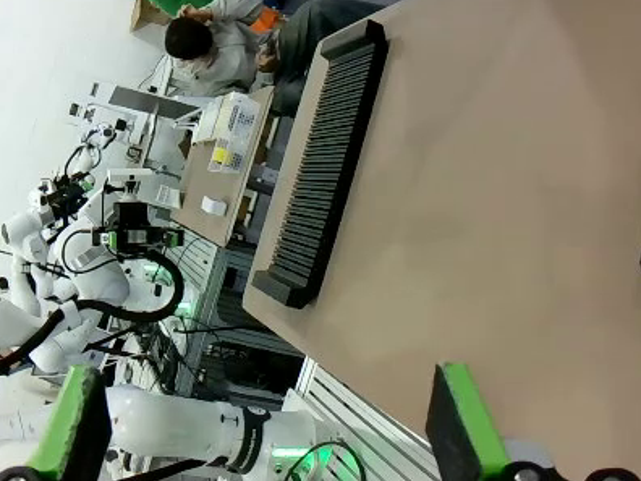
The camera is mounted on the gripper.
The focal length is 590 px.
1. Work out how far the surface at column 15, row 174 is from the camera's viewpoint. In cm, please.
469.3 cm or so.
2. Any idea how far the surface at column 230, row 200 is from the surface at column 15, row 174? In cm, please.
It's about 356.1 cm.
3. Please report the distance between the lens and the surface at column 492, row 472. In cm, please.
Close to 10.5 cm.
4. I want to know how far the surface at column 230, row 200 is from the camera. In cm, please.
Roughly 209.2 cm.
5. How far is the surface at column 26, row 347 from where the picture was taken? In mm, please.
Depth: 950 mm.
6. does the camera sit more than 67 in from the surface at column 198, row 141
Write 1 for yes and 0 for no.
1
